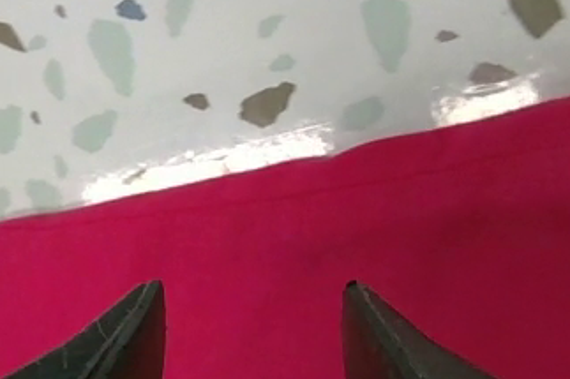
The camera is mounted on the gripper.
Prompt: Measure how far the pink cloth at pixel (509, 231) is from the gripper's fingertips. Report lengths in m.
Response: 0.08 meters

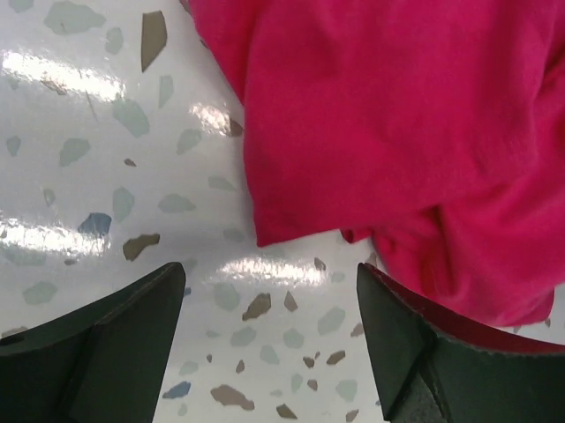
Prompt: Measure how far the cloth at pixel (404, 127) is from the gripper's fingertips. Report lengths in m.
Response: 0.09 meters

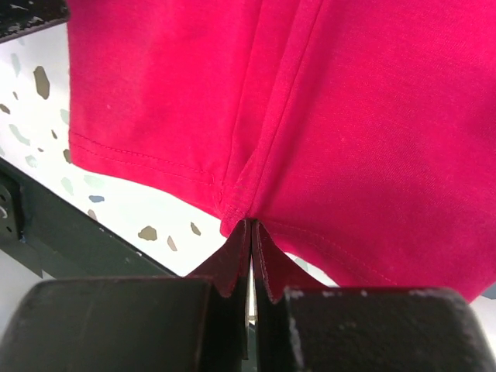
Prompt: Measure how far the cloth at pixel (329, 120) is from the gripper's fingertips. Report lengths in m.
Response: 0.06 meters

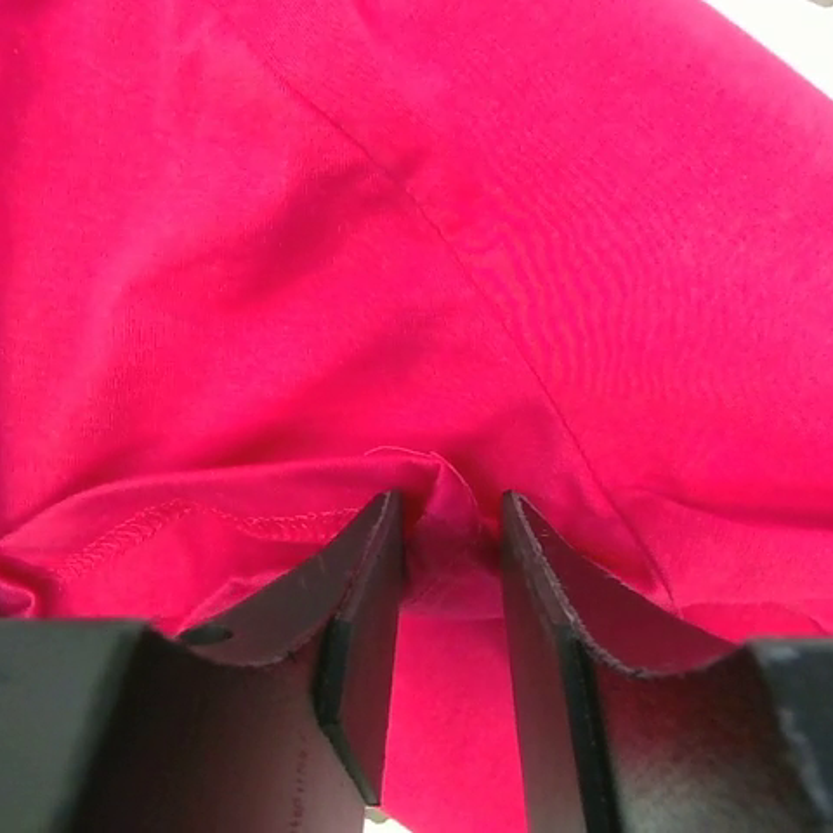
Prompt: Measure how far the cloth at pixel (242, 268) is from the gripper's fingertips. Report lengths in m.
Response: 0.07 meters

